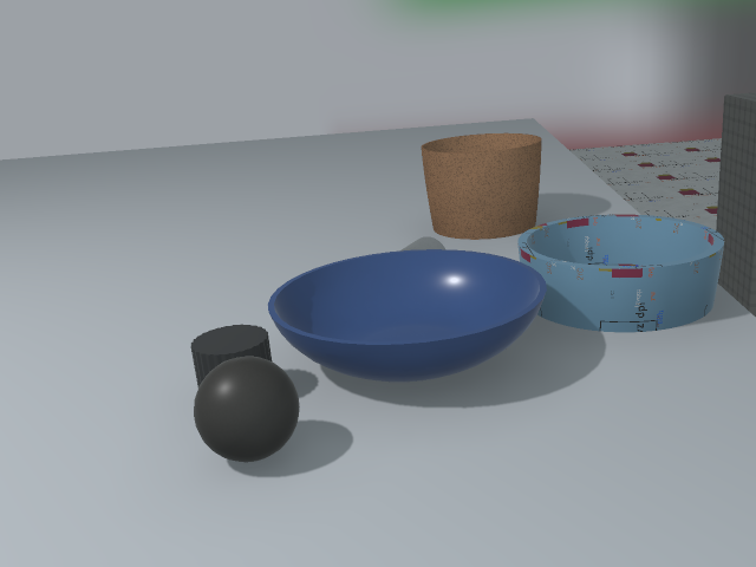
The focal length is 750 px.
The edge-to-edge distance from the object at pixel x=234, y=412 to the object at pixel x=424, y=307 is 22 mm.
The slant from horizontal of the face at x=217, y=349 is 1 degree.
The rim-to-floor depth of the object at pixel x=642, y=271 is 29 mm.
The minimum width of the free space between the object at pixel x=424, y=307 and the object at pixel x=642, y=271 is 10 mm.
